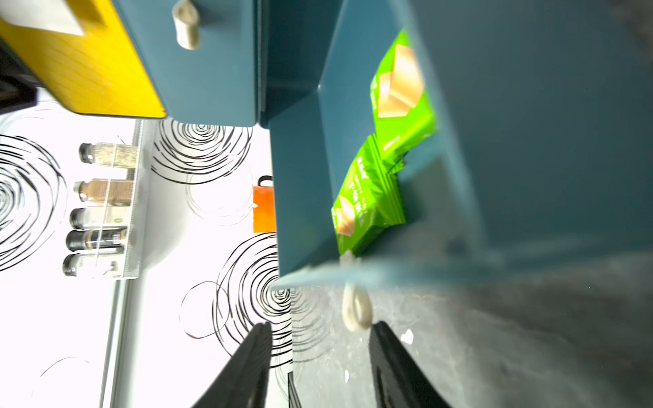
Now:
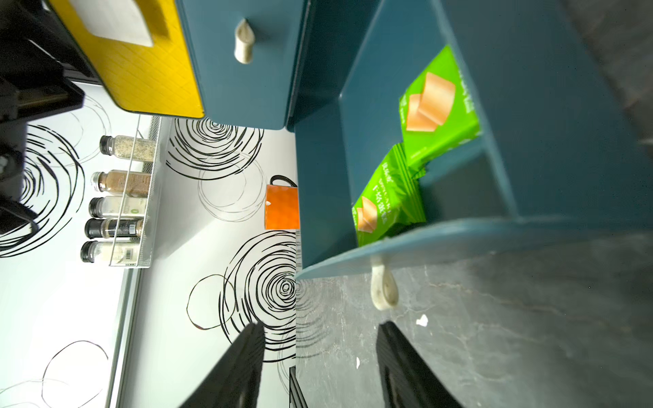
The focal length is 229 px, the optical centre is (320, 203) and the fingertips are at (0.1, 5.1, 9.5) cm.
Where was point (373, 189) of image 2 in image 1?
[350, 187]
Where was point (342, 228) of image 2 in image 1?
[324, 230]
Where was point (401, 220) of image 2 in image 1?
[378, 223]
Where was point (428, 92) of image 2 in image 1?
[398, 68]
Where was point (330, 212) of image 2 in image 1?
[310, 214]
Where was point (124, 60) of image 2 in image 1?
[60, 54]
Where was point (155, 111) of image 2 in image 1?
[110, 112]
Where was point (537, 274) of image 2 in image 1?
[537, 290]
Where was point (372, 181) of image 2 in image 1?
[348, 178]
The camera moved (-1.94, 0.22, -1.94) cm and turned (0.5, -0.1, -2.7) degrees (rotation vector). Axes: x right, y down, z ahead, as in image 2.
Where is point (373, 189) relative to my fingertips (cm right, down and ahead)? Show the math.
Same point in image 1: (350, 187)
Lens distortion: small
With the camera's turn undone = (350, 187) rotated by (-0.5, 0.1, 2.7) degrees = (351, 190)
Parallax in x = 351 - 373 = -22 px
Pixels from centre = 351 - 320 = 31 px
Depth = (focal length * move right - pixels from centre * move ahead) / parallax = (229 * (-1.94) - 31 * (-1.94)) / (-22) = (-444.26 - (-60.14)) / (-22) = -384.12 / (-22) = 17.5 cm
Right of the camera = (x - centre x) * depth / focal length = (373 - 320) * 17.5 / 229 = 4.1 cm
Down from the camera = (y - centre y) * depth / focal length = (189 - 203) * 17.5 / 229 = -1.1 cm
From the fingertips = (right, down, depth) - fingertips = (4.1, -1.1, 17.5) - (0.1, 5.1, 9.5) = (4.0, -6.2, 8.0) cm
Between the fingers? no
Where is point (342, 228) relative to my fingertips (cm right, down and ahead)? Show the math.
Same point in image 1: (324, 230)
Lens distortion: small
With the camera's turn undone = (324, 230) rotated by (-0.5, 0.1, 2.7) degrees = (323, 232)
Parallax in x = 323 - 342 = -19 px
Pixels from centre = 323 - 320 = 3 px
Depth = (focal length * move right - pixels from centre * move ahead) / parallax = (229 * (-1.94) - 3 * (-1.94)) / (-19) = (-444.26 - (-5.82)) / (-19) = -438.44 / (-19) = 23.1 cm
Right of the camera = (x - centre x) * depth / focal length = (342 - 320) * 23.1 / 229 = 2.2 cm
Down from the camera = (y - centre y) * depth / focal length = (228 - 203) * 23.1 / 229 = 2.5 cm
From the fingertips = (right, down, depth) - fingertips = (2.2, 2.5, 23.1) - (0.1, 5.1, 9.5) = (2.1, -2.6, 13.6) cm
Between the fingers? no
